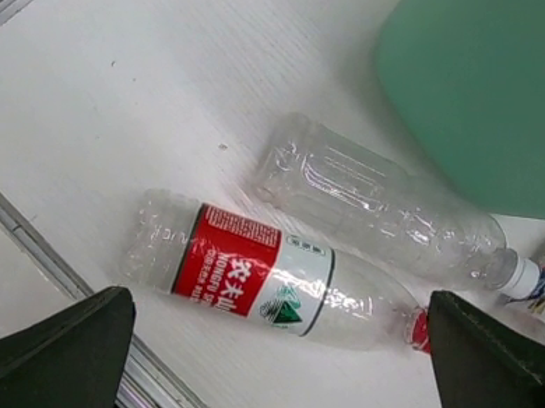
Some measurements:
What depth would a depth sensor at the camera report for the bottle @ (315, 175), in centimetres? No need to be exact. Return JSON. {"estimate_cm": 35}
Quick one: is the bottle @ (315, 175) under 4.8 centimetres wide? Return JSON. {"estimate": false}
